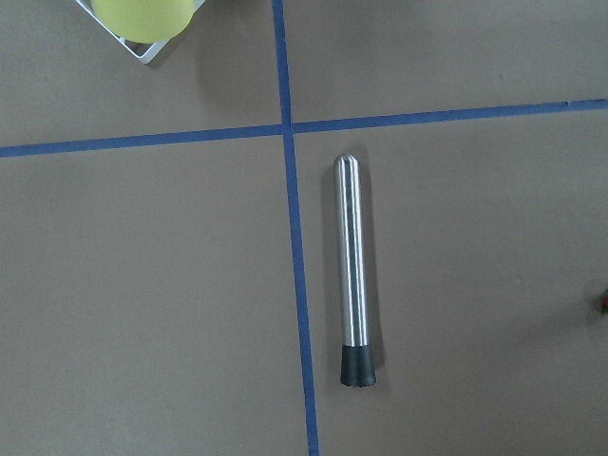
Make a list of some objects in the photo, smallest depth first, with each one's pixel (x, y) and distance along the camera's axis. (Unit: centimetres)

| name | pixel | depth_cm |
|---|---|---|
| silver metal muddler | [357, 369] | 39.0 |
| white plastic tray | [144, 53] | 40.4 |

